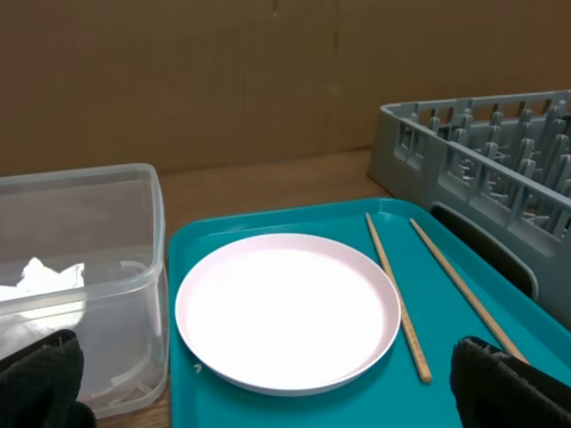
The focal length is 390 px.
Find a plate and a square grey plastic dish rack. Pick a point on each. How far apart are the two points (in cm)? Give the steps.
Plate: at (287, 302), depth ≈ 34.4 cm
Square grey plastic dish rack: at (501, 144), depth ≈ 61.4 cm
Difference in the image plane ≈ 40.4 cm
Depth difference = 61.4 − 34.4 = 27.0 cm
Total distance = √(difference in the image plane² + depth difference²) = √(40.4² + 27.0²) = 48.6 cm
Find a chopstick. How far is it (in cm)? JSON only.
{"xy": [425, 373], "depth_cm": 27.9}
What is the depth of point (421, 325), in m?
0.324
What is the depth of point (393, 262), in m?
0.400
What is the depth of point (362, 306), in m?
0.336
